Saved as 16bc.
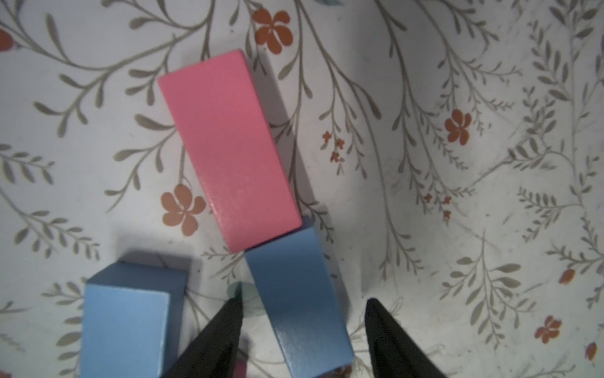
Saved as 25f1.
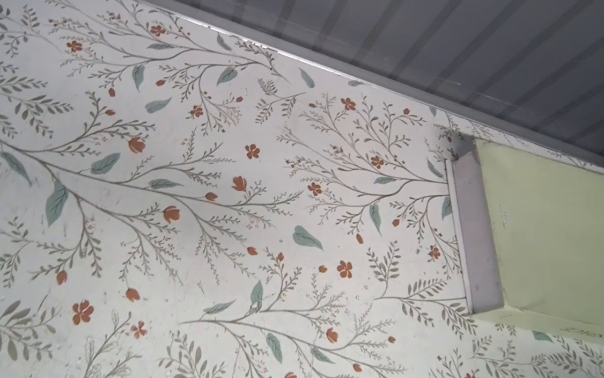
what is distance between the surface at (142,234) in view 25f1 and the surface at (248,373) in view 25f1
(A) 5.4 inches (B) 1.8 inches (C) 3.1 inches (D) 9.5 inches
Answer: A
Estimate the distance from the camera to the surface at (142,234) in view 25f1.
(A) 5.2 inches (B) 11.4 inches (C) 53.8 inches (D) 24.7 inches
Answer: B
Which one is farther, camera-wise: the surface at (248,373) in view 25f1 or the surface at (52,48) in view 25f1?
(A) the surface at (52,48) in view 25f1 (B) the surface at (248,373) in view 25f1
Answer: A
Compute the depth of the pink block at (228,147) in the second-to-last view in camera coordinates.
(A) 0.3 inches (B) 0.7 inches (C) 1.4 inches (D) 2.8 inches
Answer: D
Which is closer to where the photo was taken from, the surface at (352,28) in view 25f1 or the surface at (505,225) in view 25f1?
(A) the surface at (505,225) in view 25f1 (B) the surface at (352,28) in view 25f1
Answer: A
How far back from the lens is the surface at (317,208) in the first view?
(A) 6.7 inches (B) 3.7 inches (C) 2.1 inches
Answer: B
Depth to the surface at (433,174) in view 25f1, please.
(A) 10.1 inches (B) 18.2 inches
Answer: B
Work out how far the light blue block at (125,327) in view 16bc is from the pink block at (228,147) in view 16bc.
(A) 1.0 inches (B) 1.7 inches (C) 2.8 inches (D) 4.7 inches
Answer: C
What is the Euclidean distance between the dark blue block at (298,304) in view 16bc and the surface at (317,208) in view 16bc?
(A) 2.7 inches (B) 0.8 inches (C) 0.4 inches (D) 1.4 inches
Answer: D
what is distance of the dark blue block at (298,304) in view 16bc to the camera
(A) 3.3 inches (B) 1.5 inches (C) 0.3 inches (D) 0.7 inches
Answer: A
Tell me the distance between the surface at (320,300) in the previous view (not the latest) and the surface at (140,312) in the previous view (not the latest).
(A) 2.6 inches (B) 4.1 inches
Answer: A
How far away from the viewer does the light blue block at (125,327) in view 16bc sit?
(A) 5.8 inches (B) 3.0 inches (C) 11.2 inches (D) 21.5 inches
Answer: B
